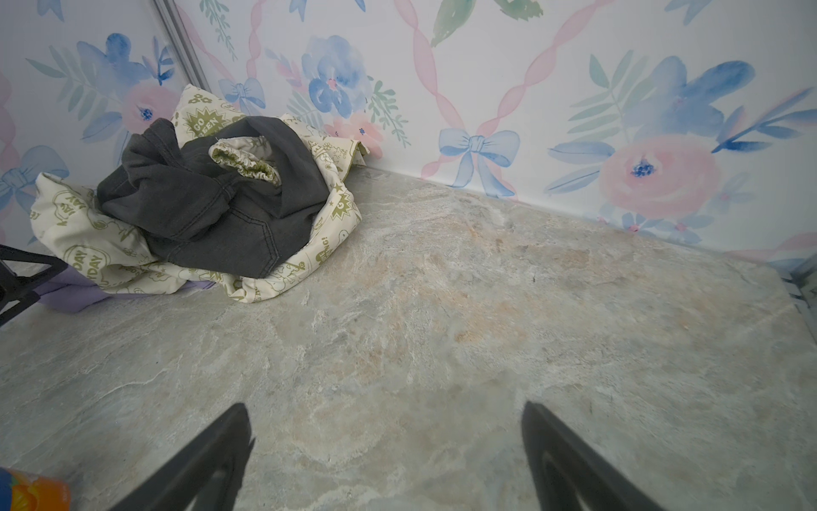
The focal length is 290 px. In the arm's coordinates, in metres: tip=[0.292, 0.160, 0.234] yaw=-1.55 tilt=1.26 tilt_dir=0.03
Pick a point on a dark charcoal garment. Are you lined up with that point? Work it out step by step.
Dark charcoal garment: at (219, 220)
Where the gripper would land, going straight down: (391, 508)
Gap right in the image ≈ -0.216 m
Gap up in the image ≈ 0.263 m
Image right, in the arm's axes = (cos(yaw), sin(yaw)) = (cos(-1.55), sin(-1.55)) = (0.021, -1.000)
Image up, in the arm's axes = (-sin(yaw), cos(yaw)) = (1.000, 0.021)
Move = gap right × image right + gap up × image up = -0.216 × (0.021, -1.000) + 0.263 × (1.000, 0.021) = (0.258, 0.222) m
Target = tip + move = (0.292, 0.160) + (0.258, 0.222) = (0.550, 0.382) m
Distance to move = √(0.258² + 0.222²) = 0.340 m
Lined up (within 0.02 m)? 0.340 ≥ 0.02, so no
